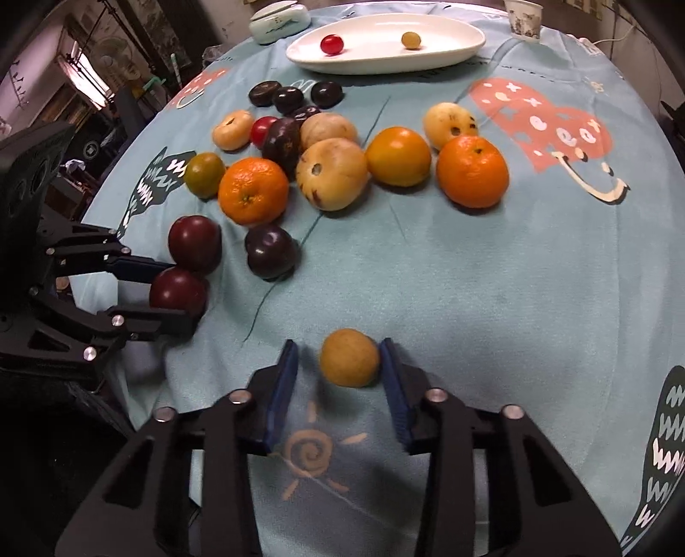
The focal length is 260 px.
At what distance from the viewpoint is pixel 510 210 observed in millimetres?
132

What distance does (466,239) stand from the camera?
0.134m

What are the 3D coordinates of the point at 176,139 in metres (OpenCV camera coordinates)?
(-0.230, -0.199, 0.282)

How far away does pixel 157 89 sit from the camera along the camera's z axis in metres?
1.330

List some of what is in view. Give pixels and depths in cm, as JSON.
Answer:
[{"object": "cloth", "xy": [471, 279], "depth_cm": 12.5}, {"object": "tan fruit", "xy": [349, 357], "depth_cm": 10.8}]

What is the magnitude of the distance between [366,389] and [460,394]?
45 mm

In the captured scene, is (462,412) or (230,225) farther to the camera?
(230,225)

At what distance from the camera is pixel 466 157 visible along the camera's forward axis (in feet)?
0.387

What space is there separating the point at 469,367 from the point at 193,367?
15.3cm

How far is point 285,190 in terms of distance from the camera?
0.503ft

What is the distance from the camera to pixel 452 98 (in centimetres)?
17.5

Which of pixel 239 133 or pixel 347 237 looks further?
pixel 239 133

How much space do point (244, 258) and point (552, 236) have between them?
0.195m

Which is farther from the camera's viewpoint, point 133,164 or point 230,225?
point 133,164

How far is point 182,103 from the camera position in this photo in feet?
1.142

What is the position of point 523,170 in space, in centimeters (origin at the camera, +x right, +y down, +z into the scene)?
(12.8, -7.5, 13.8)

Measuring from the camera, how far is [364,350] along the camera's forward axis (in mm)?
109

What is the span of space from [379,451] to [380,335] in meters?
0.057
